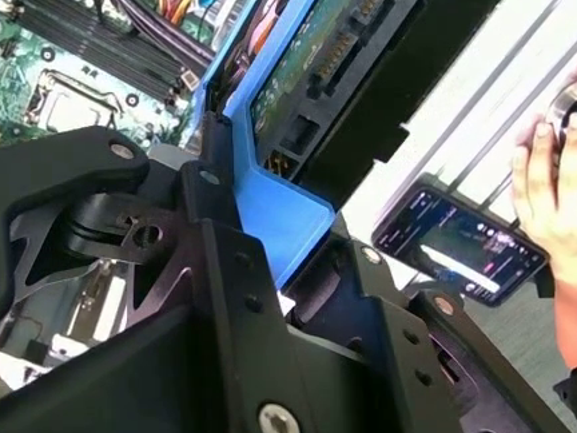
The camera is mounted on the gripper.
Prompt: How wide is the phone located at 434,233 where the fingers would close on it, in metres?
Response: About 0.080 m.

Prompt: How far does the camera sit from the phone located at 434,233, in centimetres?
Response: 49.6 cm or so.

